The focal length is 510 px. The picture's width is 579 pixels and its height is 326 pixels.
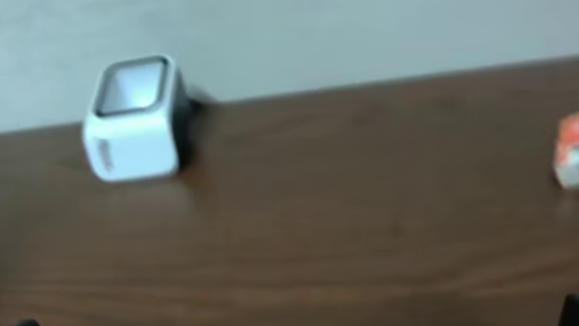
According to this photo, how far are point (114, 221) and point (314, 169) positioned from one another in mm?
186

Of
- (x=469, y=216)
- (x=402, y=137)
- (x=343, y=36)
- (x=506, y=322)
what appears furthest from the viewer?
(x=343, y=36)

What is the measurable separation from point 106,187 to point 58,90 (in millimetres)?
213

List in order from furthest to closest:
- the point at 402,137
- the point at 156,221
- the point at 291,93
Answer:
the point at 291,93 → the point at 402,137 → the point at 156,221

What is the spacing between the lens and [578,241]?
1.095ft

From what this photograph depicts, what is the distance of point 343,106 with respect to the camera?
572 millimetres

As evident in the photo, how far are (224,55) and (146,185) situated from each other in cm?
19.7

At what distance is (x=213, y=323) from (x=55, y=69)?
44.7 cm

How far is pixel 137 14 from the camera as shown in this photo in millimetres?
586

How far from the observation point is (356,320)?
30.9 centimetres

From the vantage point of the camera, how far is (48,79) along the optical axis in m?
0.636

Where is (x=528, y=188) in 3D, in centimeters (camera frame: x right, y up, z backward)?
(18.6, -2.0, -39.0)

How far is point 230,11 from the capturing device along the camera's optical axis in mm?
576

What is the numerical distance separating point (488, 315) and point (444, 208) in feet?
0.351

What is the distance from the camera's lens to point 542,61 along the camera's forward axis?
58.2cm

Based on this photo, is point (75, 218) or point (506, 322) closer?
point (506, 322)

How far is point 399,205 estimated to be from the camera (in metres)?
0.400

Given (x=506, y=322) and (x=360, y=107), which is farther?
(x=360, y=107)

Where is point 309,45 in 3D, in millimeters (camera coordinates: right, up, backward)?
(24, 137, -591)

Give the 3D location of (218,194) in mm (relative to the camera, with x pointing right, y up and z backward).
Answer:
(-65, -29, -459)

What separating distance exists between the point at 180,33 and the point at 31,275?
31.9cm

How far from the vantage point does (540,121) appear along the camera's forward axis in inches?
18.61

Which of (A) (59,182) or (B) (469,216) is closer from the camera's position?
(B) (469,216)
